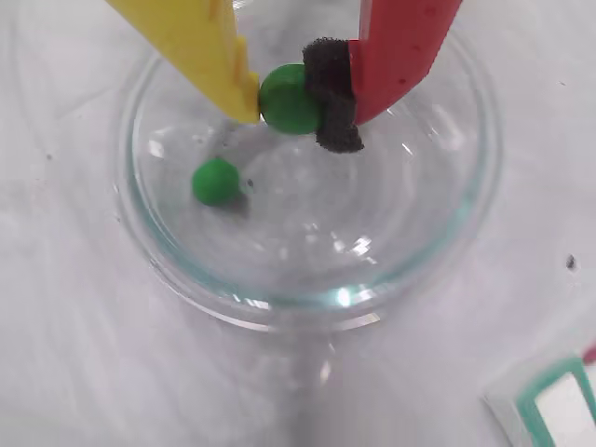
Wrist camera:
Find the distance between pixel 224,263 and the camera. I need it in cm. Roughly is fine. About 18 centimeters
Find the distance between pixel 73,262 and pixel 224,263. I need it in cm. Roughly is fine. About 11 centimeters
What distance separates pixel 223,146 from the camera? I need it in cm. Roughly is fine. About 18 centimeters
